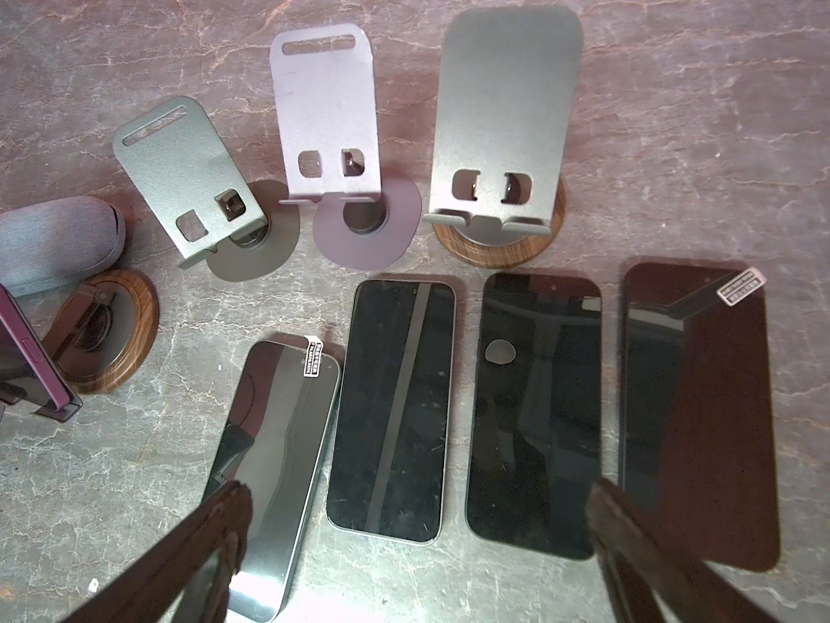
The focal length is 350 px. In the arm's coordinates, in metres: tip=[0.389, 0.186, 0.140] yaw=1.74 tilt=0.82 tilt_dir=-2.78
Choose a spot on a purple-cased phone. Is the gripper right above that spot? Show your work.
Purple-cased phone: at (24, 368)
Going straight down, the gripper lands at: (449, 464)
Offset right in the picture ≈ -0.254 m
Offset up in the picture ≈ 0.052 m
Picture right, in the arm's axes = (cos(yaw), sin(yaw)) = (cos(1.74), sin(1.74)) = (-0.168, 0.986)
Picture up, in the arm's axes = (-sin(yaw), cos(yaw)) = (-0.986, -0.168)
Move = offset right * picture right + offset up * picture up = -0.254 * (-0.168, 0.986) + 0.052 * (-0.986, -0.168) = (-0.009, -0.259) m
Target = tip + move = (0.389, 0.186) + (-0.009, -0.259) = (0.380, -0.073) m
Length of the move = sqrt((-0.009)^2 + (-0.259)^2) = 0.259 m
Lined up (within 0.02 m)? 0.259 >= 0.02, so no
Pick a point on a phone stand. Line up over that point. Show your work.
Phone stand: at (512, 50)
Going straight down, the gripper lands at: (449, 464)
Offset right in the picture ≈ 0.047 m
Offset up in the picture ≈ 0.182 m
Picture right, in the arm's axes = (cos(yaw), sin(yaw)) = (cos(1.74), sin(1.74)) = (-0.168, 0.986)
Picture up, in the arm's axes = (-sin(yaw), cos(yaw)) = (-0.986, -0.168)
Move = offset right * picture right + offset up * picture up = 0.047 * (-0.168, 0.986) + 0.182 * (-0.986, -0.168) = (-0.187, 0.016) m
Target = tip + move = (0.389, 0.186) + (-0.187, 0.016) = (0.202, 0.202) m
Length of the move = sqrt((-0.187)^2 + 0.016^2) = 0.188 m
Already lined up (within 0.02 m)? 0.188 >= 0.02, so no
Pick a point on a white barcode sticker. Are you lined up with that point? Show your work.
White barcode sticker: at (750, 280)
Going straight down, the gripper lands at: (449, 464)
Offset right in the picture ≈ 0.177 m
Offset up in the picture ≈ 0.093 m
Picture right, in the arm's axes = (cos(yaw), sin(yaw)) = (cos(1.74), sin(1.74)) = (-0.168, 0.986)
Picture up, in the arm's axes = (-sin(yaw), cos(yaw)) = (-0.986, -0.168)
Move = offset right * picture right + offset up * picture up = 0.177 * (-0.168, 0.986) + 0.093 * (-0.986, -0.168) = (-0.121, 0.159) m
Target = tip + move = (0.389, 0.186) + (-0.121, 0.159) = (0.268, 0.345) m
Length of the move = sqrt((-0.121)^2 + 0.159^2) = 0.200 m
Lined up (within 0.02 m)? 0.200 >= 0.02, so no
